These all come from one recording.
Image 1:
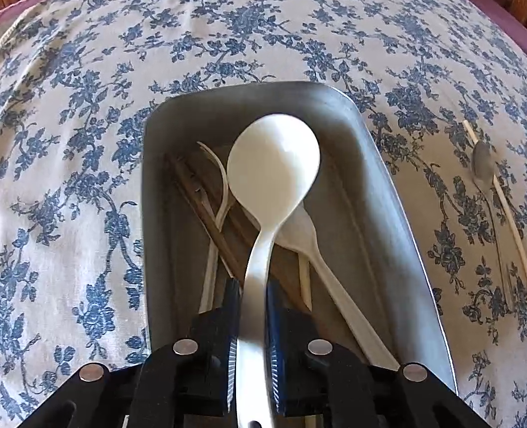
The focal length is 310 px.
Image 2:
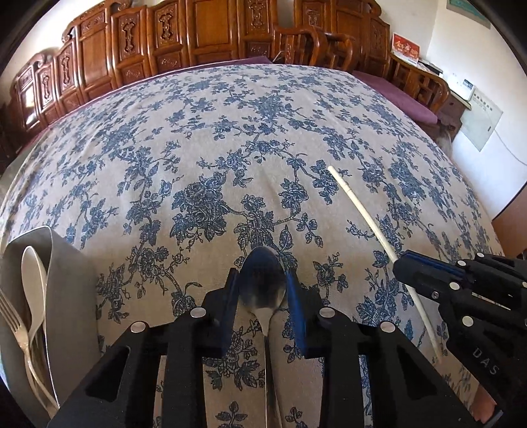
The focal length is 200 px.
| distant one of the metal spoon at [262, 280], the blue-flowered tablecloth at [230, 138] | The blue-flowered tablecloth. |
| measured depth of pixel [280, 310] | 0.120 m. |
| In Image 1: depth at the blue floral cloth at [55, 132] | 0.223 m. |
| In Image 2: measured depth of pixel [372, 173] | 0.195 m. |
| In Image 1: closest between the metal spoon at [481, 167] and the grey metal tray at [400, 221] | The grey metal tray. |
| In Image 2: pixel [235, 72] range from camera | 0.368 m. |
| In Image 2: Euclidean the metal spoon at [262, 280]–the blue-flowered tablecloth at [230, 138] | 0.162 m. |
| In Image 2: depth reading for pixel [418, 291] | 0.096 m. |
